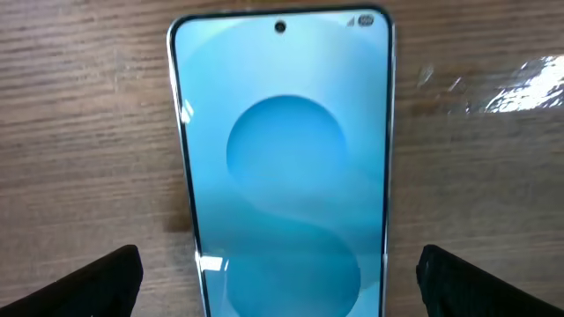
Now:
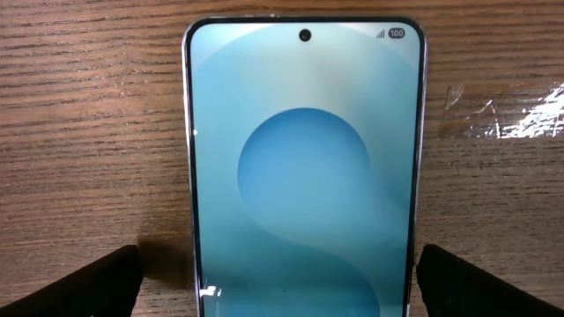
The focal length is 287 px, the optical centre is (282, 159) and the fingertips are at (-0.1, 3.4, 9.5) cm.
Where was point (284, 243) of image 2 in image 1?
[273, 217]
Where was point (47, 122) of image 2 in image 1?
[50, 119]
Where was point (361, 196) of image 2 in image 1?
[340, 173]
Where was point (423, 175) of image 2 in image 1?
[397, 151]
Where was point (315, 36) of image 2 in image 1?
[289, 27]
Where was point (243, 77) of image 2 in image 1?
[226, 69]
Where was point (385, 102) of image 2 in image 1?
[358, 86]
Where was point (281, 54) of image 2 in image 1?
[259, 46]
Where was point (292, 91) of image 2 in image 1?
[271, 80]
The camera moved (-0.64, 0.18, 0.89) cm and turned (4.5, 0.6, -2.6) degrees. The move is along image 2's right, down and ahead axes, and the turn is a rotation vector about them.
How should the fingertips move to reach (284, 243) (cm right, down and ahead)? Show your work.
Same point in image 1: (273, 217)
Lens distortion: small
Corrected for the turn = (273, 217) rotated by (-4.5, -0.6, 2.6) degrees = (267, 240)
Shift in x = 267 - 284 = -17 px
Pixels from centre = 267 - 282 = -15 px
Depth = (focal length × move right - pixels from centre × move ahead) / shift = (287 × (-0.64) - (-15) × 0.89) / (-17) = (-183.68 - (-13.35)) / (-17) = -170.33 / (-17) = 10.0 cm
Right of the camera = (x - centre x) × depth / focal length = (284 - 282) × 10.0 / 287 = 0.1 cm
Down from the camera = (y - centre y) × depth / focal length = (243 - 159) × 10.0 / 287 = 2.9 cm
From the fingertips = (right, down, depth) - fingertips = (0.1, 2.9, 10.0) - (-0.1, 3.4, 9.5) = (0.2, -0.5, 0.5) cm
Would closing now pinch that exact spot? maybe
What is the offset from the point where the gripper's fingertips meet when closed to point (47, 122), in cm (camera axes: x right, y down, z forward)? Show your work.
Same point in image 1: (50, 119)
Lens distortion: small
Corrected for the turn = (50, 119) rotated by (-4.5, -0.6, 2.6) degrees = (49, 131)
Shift in y = 131 - 122 = 9 px, too small to triangulate
Depth by eye ≈ 9.4 cm
Right of the camera = (x - centre x) × depth / focal length = (47 - 282) × 9.4 / 287 = -7.7 cm
Down from the camera = (y - centre y) × depth / focal length = (122 - 159) × 9.4 / 287 = -1.2 cm
From the fingertips = (right, down, depth) - fingertips = (-7.7, -1.2, 9.4) - (-0.1, 3.4, 9.5) = (-7.6, -4.6, -0.1) cm
Would closing now pinch that exact spot? no
